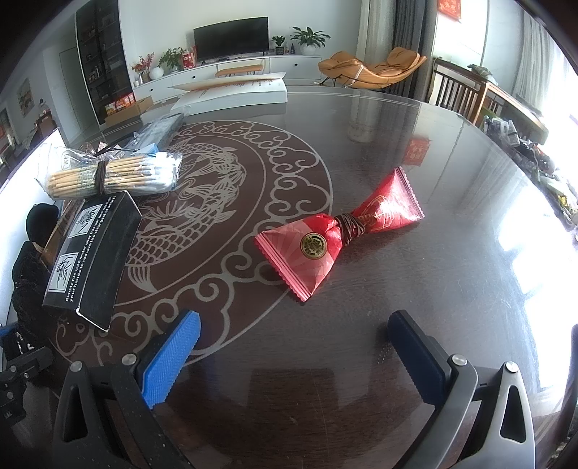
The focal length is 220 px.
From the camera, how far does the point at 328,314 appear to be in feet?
0.394

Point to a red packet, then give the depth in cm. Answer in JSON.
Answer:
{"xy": [340, 231], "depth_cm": 12.4}

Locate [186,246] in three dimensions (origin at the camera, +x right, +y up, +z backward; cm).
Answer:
(-7.6, 0.1, -14.8)

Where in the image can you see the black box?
(94, 253)

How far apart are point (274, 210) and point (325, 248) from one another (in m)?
0.063

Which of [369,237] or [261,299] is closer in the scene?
[261,299]

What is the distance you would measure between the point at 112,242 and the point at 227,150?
0.512 ft

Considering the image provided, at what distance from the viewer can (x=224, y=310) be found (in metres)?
0.121

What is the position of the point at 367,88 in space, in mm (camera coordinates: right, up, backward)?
(674, 1426, -1513)

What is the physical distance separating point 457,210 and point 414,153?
101 mm

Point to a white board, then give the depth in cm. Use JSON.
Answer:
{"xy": [231, 94], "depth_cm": 30.3}

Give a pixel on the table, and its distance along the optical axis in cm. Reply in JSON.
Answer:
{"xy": [325, 361], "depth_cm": 10.5}

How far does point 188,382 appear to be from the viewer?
9.5 centimetres

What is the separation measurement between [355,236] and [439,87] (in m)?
2.444

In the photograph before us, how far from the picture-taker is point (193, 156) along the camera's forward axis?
0.222 metres

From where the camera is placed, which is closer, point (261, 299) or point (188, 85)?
point (261, 299)

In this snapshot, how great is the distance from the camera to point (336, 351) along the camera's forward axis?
0.107 meters

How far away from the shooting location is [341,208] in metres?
0.168

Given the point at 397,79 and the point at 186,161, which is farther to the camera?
the point at 397,79

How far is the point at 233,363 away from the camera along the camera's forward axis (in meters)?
0.104

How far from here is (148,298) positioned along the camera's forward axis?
12.3cm
